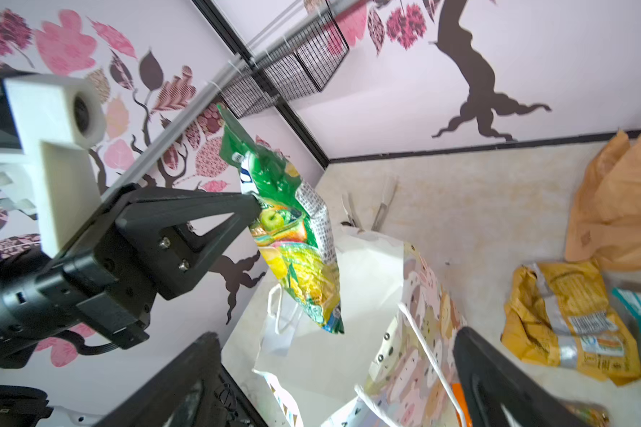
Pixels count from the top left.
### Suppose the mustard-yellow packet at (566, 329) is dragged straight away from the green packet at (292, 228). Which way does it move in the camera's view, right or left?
Right.

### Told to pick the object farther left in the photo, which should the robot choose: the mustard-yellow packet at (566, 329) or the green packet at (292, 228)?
The green packet.

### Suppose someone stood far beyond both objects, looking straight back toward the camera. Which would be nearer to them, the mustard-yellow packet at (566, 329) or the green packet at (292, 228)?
The mustard-yellow packet.

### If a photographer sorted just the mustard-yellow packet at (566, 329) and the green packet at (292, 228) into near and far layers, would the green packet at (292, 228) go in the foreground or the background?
The foreground.

